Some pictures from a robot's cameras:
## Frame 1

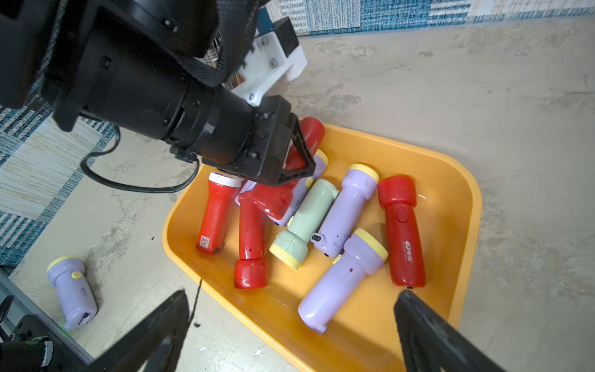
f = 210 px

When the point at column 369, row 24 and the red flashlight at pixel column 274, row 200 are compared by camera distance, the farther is the point at column 369, row 24.
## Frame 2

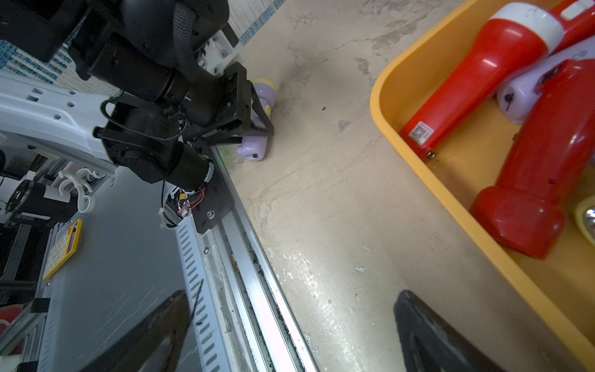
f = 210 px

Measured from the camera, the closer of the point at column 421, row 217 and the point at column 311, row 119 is the point at column 421, row 217.
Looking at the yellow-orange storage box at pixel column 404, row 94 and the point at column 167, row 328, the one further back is the yellow-orange storage box at pixel column 404, row 94.
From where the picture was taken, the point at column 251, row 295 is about 0.260 m away.
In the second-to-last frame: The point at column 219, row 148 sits 0.176 m from the camera.
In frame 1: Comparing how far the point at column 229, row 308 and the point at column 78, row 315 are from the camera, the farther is the point at column 78, row 315.
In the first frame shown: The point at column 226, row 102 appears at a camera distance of 0.166 m.
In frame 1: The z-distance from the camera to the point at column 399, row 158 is 0.279 m.
